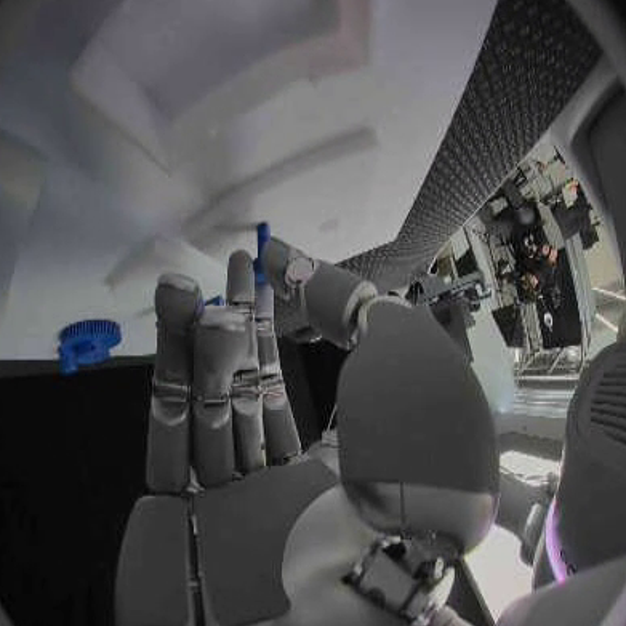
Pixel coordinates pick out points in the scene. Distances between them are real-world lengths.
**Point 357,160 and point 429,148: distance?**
Around 5.1 centimetres

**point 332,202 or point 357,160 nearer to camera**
Point 357,160

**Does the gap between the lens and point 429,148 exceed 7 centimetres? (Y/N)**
Y

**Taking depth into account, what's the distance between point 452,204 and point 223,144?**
Around 23.6 centimetres

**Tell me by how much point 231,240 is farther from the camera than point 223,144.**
Around 5.7 centimetres

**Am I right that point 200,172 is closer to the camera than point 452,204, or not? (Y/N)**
Y

